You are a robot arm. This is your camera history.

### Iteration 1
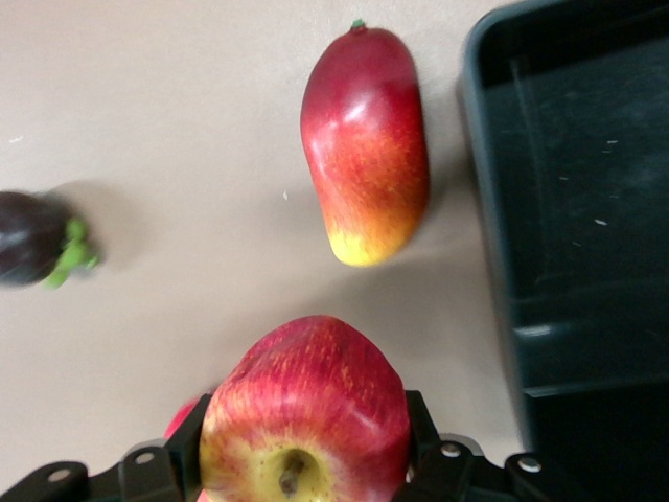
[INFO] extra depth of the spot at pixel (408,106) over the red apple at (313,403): 2.5 inches.
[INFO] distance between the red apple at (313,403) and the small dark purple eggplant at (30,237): 9.0 inches.
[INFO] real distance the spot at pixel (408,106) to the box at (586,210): 5.2 inches.

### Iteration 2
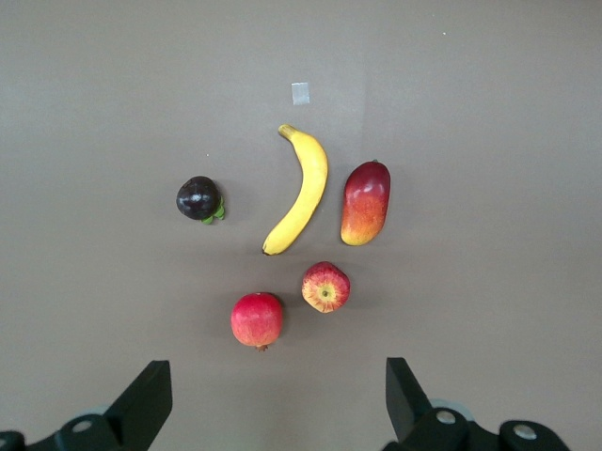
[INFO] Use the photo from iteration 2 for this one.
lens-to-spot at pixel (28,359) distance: 23.8 inches.
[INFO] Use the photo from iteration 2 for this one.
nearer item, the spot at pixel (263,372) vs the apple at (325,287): The apple at (325,287).
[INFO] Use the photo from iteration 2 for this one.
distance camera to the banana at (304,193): 20.3 inches.
